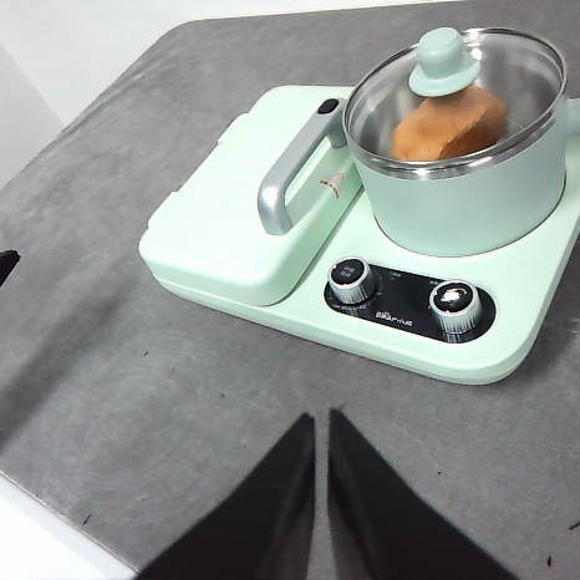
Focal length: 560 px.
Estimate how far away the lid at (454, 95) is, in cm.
37.5
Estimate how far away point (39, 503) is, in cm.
48.2
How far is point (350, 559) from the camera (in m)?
0.09
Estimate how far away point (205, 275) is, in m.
0.47
